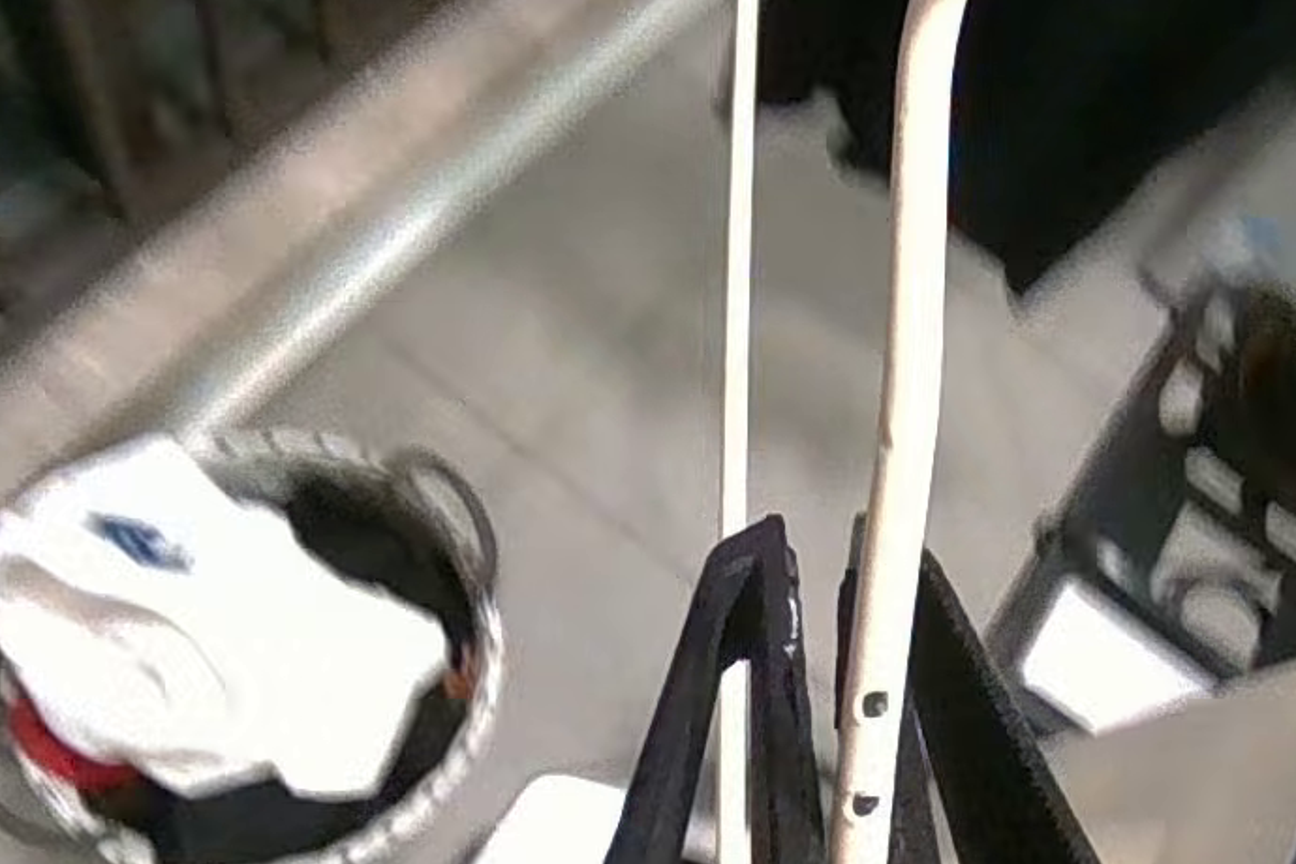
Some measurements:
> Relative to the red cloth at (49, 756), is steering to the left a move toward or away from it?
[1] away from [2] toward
[2] toward
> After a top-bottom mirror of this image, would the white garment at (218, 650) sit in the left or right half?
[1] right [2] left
[2] left
